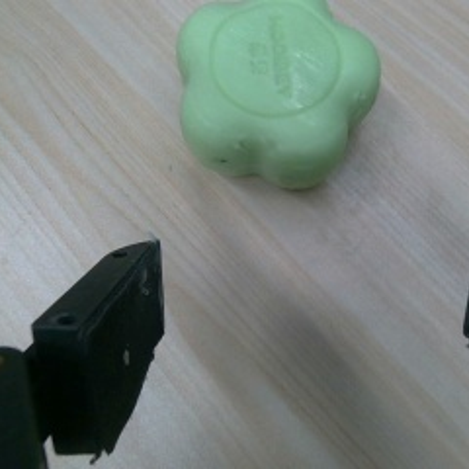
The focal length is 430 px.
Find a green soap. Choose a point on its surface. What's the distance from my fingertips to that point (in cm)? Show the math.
Where the fingertips would meet: pixel (306, 259), depth ≈ 11.2 cm
Green soap: pixel (280, 67), depth ≈ 12.4 cm
Ahead = object depth − fingertip depth = 12.4 − 11.2 = 1.2 cm
Right of the fingertips ≈ -0.7 cm
Down from the fingertips ≈ -5.5 cm
Straight-line distance = √(ahead² + right² + down²) = √(1.2² + (-0.7)² + (-5.5)²) = 5.7 cm
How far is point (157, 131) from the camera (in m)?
0.158
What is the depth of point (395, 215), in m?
0.154
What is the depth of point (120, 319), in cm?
7.4
